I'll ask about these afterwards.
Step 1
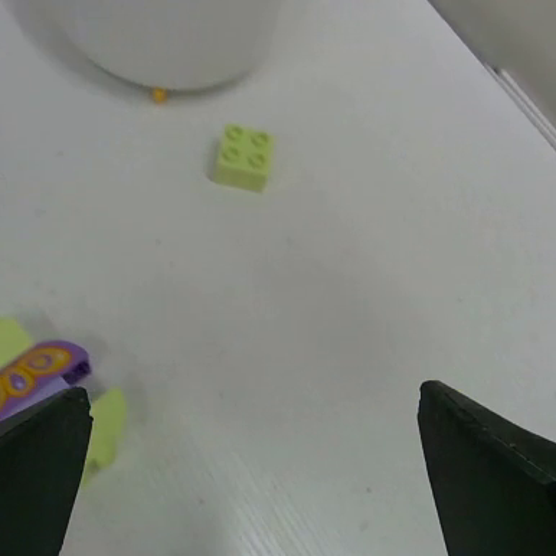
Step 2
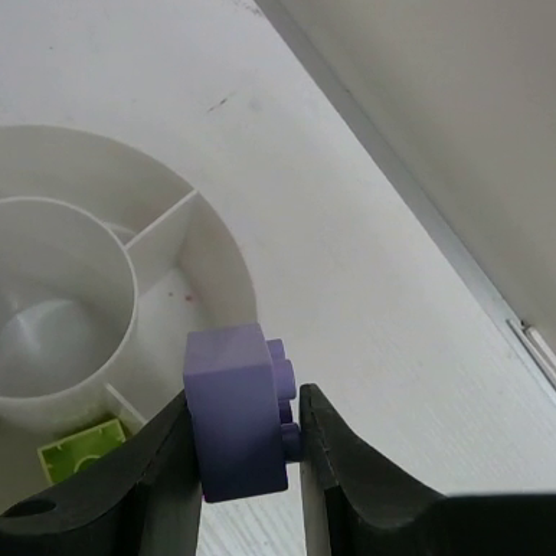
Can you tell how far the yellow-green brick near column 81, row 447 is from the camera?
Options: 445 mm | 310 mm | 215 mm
215 mm

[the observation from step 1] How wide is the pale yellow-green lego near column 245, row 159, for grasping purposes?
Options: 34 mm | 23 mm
34 mm

